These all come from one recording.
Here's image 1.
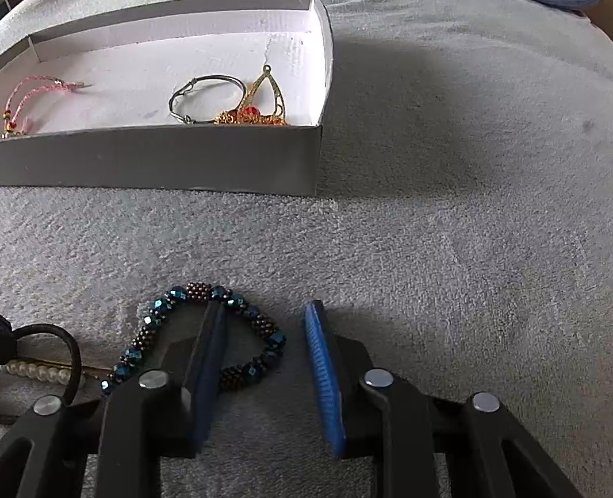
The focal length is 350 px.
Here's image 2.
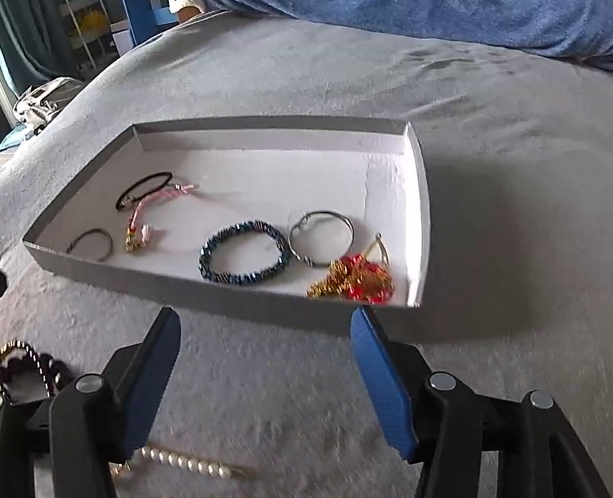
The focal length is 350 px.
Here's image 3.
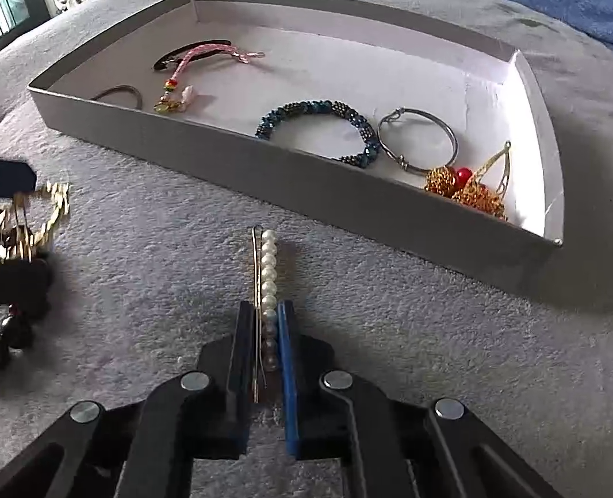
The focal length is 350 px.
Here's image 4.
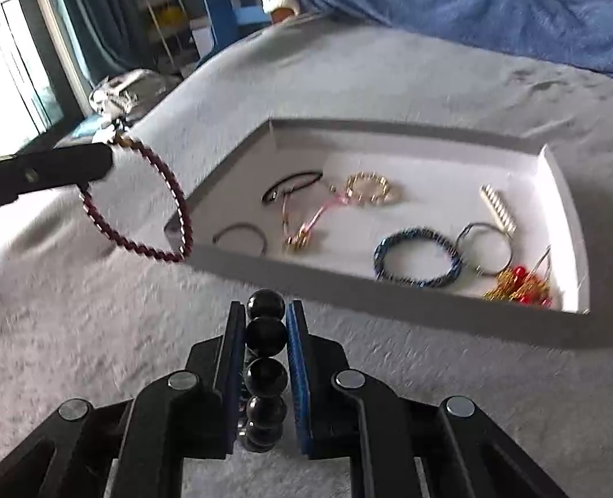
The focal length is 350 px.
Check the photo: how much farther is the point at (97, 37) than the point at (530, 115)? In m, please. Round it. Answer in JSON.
{"result_m": 0.98}

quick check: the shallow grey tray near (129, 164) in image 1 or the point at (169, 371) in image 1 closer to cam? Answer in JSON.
{"result": "point at (169, 371) in image 1"}

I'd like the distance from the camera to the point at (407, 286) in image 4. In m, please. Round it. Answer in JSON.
{"result_m": 0.19}

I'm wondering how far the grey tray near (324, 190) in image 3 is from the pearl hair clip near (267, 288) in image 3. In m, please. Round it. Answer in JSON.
{"result_m": 0.04}

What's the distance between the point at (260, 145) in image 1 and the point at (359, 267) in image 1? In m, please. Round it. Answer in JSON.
{"result_m": 0.06}

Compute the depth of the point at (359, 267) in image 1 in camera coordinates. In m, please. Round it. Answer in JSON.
{"result_m": 0.13}

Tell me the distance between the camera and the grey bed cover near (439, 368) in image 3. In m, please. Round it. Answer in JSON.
{"result_m": 0.12}

